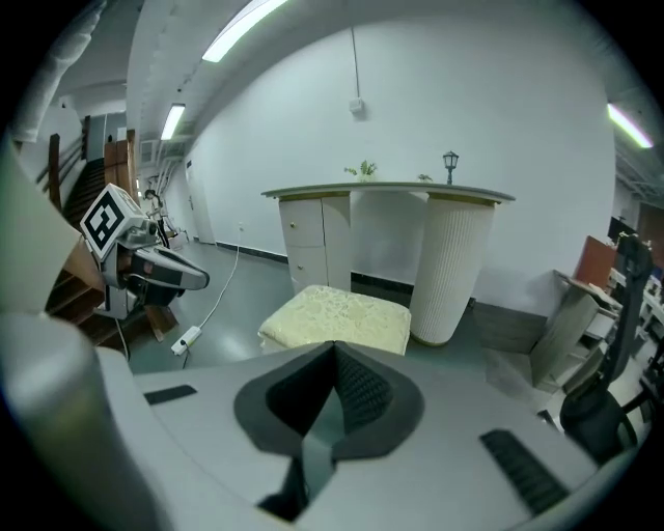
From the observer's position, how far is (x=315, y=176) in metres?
1.18

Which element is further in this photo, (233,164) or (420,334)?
(233,164)

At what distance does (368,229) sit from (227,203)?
2.20 meters

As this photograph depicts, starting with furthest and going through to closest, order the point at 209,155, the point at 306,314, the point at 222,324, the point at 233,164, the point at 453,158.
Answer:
1. the point at 209,155
2. the point at 233,164
3. the point at 222,324
4. the point at 453,158
5. the point at 306,314

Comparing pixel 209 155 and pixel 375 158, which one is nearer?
pixel 375 158

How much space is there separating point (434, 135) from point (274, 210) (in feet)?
5.04

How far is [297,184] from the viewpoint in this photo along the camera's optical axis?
1.30m

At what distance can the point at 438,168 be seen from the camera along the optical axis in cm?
75.2

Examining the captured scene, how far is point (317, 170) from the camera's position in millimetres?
1151

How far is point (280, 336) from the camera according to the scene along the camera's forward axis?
0.36 meters

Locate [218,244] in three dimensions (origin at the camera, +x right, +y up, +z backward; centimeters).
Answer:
(-235.1, 43.8, -277.0)

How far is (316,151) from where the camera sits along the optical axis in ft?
3.56

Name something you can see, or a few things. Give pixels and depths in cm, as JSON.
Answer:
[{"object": "stool", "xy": [341, 317], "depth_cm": 39.7}]

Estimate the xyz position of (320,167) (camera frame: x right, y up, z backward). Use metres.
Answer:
(-0.105, 0.788, -1.130)

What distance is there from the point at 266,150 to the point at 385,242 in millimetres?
1488

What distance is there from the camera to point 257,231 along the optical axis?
1.87m

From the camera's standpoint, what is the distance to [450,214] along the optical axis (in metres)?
0.47

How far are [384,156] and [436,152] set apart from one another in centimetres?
32.9
